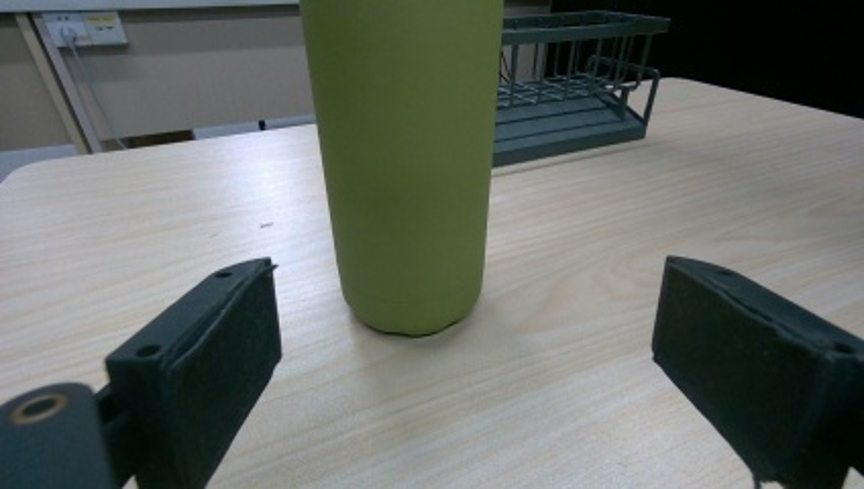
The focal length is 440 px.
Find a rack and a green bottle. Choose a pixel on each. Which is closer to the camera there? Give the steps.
Rack: pixel (577, 96), depth ≈ 43.5 cm
Green bottle: pixel (404, 53), depth ≈ 13.7 cm
Comparison: 13.7 < 43.5
Answer: green bottle
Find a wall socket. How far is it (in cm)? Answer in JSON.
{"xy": [94, 27], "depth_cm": 119.3}
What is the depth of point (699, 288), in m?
0.084
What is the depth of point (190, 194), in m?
0.328
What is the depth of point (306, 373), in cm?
18.5
